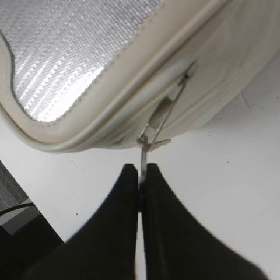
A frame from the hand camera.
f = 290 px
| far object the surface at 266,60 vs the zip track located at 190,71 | surface at 266,60 |
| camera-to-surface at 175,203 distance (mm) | 88 |
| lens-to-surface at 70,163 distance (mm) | 298 |
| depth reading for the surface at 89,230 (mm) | 75 |
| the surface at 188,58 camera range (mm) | 99 |
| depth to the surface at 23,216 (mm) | 613 |
